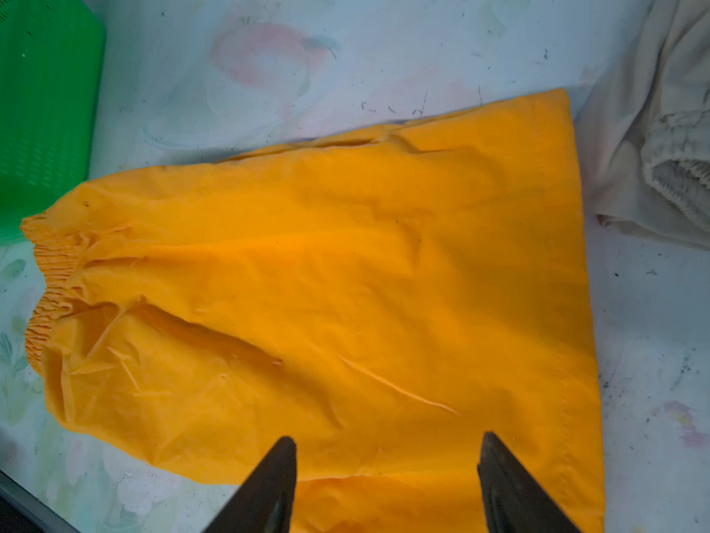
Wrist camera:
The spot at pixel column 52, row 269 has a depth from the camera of 330 millimeters.
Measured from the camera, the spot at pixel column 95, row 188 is 289 millimeters away.
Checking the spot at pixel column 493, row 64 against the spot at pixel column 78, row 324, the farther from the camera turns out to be the spot at pixel column 78, row 324.
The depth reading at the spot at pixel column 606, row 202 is 196 millimeters.
